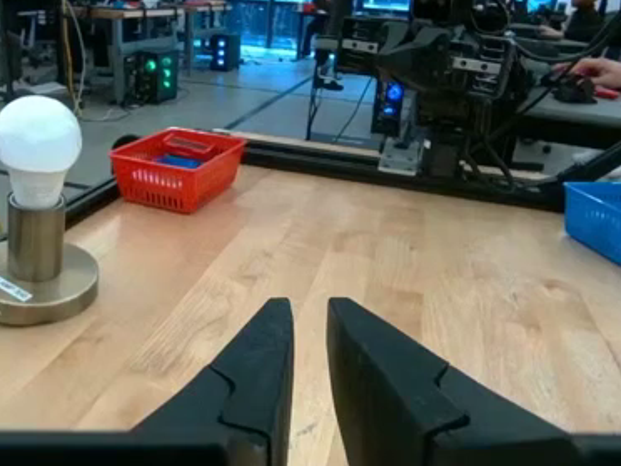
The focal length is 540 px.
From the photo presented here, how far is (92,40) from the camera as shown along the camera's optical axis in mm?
3931

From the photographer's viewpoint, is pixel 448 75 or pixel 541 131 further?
pixel 541 131

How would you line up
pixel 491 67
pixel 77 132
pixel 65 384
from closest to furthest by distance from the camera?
pixel 65 384, pixel 77 132, pixel 491 67

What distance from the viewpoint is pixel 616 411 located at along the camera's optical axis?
14.58 inches

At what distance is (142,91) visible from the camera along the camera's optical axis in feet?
13.209

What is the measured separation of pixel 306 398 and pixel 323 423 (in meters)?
0.023

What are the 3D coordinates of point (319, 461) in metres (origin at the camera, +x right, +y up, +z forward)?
(0.004, -0.125, 0.299)

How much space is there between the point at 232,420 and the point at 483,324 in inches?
16.53

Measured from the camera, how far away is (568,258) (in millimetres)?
591

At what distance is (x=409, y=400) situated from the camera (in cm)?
6.7

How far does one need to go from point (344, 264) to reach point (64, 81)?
13.267 ft

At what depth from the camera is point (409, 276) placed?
513 mm

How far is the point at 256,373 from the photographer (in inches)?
2.83

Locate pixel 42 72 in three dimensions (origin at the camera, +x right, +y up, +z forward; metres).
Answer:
(-1.992, 1.193, 3.800)

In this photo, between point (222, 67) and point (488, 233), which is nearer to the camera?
point (488, 233)

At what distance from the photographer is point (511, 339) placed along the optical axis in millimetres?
435

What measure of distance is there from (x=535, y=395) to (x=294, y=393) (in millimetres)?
161

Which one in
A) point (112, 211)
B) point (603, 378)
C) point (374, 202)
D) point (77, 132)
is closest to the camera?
point (77, 132)

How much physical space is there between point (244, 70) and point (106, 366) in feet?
15.695

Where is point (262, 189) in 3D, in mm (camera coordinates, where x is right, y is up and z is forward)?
(-62, 55, 686)

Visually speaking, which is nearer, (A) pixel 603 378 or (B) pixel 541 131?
(A) pixel 603 378

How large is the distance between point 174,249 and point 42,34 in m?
3.939

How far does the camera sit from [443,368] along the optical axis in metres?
0.076
